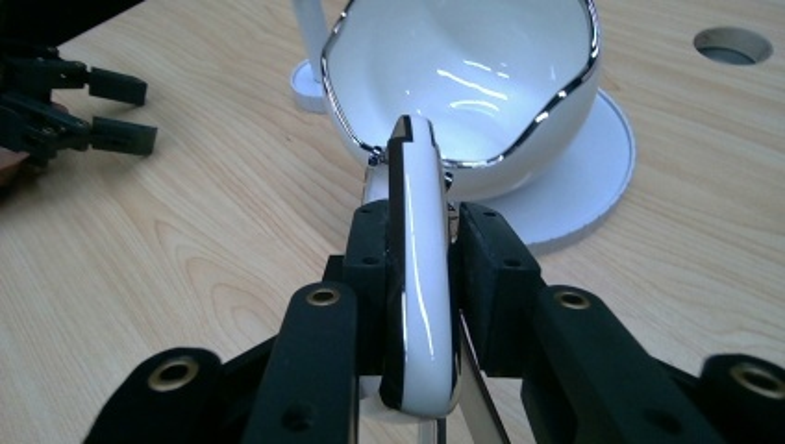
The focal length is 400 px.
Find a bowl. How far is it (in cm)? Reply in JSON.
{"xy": [478, 65], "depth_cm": 24.4}
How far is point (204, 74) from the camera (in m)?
0.365
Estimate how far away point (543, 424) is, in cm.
6.8
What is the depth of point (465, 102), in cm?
24.9
